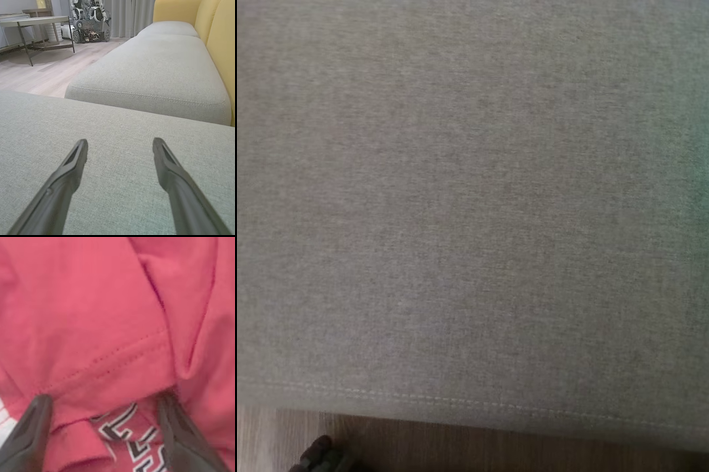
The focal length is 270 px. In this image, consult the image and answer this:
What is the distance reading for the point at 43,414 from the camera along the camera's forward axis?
8.7 cm

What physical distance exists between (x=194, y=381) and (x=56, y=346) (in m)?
0.05

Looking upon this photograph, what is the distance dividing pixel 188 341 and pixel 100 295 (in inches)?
1.45

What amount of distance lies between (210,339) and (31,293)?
0.227 feet

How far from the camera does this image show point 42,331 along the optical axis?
0.10 m

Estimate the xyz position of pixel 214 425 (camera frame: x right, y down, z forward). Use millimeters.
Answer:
(31, 23, 86)

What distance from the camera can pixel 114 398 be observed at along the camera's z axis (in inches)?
3.62

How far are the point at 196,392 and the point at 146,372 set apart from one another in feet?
0.06

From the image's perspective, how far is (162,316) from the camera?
0.316 ft

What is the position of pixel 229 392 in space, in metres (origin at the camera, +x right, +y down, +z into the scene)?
(0.035, 0.012, 0.086)

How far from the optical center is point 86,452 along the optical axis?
0.09 metres

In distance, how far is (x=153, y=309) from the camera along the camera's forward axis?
0.10 m

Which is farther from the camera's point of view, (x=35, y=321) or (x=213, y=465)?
(x=35, y=321)

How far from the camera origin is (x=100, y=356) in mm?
94

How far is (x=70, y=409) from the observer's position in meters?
0.10

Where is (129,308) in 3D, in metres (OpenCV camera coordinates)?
(0.004, -0.017, 0.099)

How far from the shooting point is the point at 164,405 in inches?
3.54

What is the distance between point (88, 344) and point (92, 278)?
0.03 metres

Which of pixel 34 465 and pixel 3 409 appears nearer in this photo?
pixel 34 465

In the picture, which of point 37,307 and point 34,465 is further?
point 37,307
